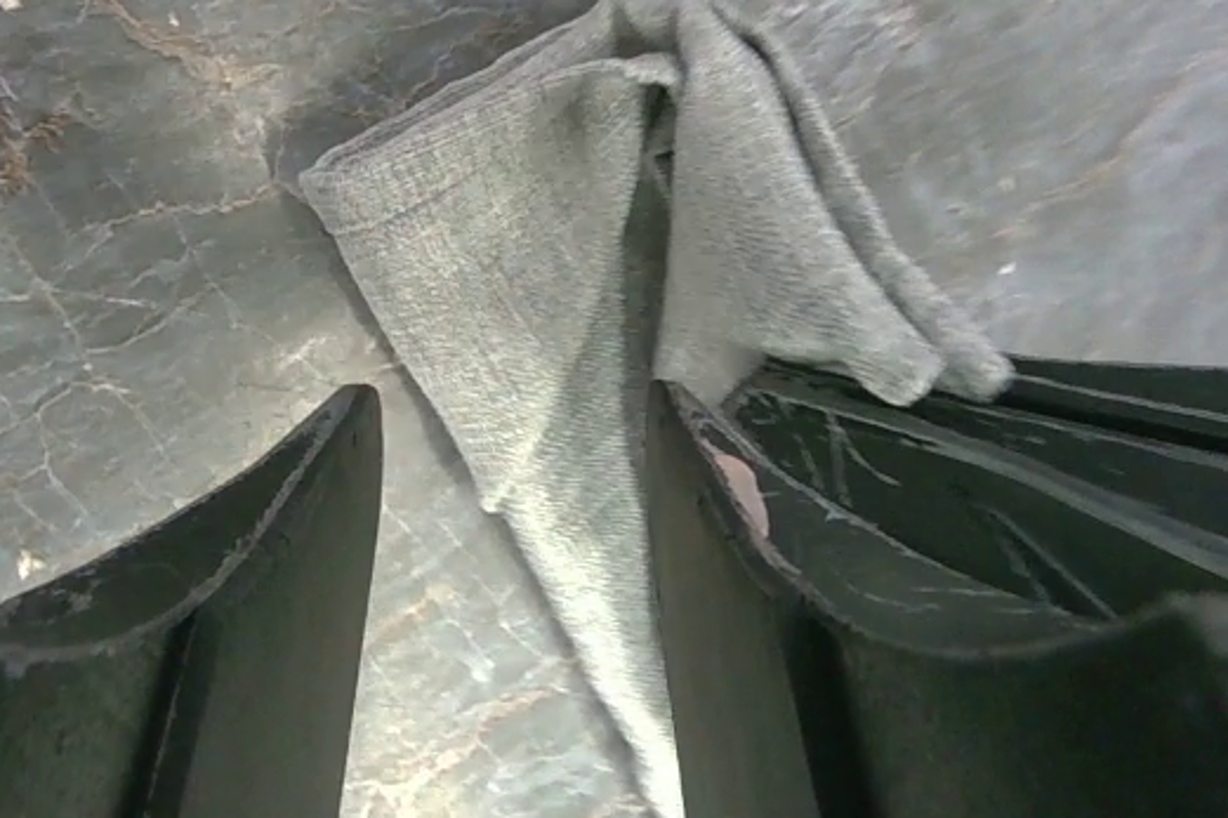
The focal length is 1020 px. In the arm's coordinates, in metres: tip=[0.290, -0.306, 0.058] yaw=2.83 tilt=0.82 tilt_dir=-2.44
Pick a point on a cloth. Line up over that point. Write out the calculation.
Cloth: pixel (571, 272)
Where the gripper would land: (432, 363)
Error right in the image ≈ 0.024 m
Error up in the image ≈ 0.015 m
Image right, in the arm's axes = (cos(yaw), sin(yaw)) = (cos(2.83), sin(2.83)) = (-0.952, 0.307)
Image up, in the arm's axes = (-sin(yaw), cos(yaw)) = (-0.307, -0.952)
Move = error right × image right + error up × image up = 0.024 × (-0.952, 0.307) + 0.015 × (-0.307, -0.952) = (-0.027, -0.007) m
Goal = tip + move = (0.290, -0.306) + (-0.027, -0.007) = (0.263, -0.313) m
Length of the move = √((-0.027)² + (-0.007)²) = 0.028 m
Lined up already (within 0.02 m)? 0.028 ≥ 0.02, so no
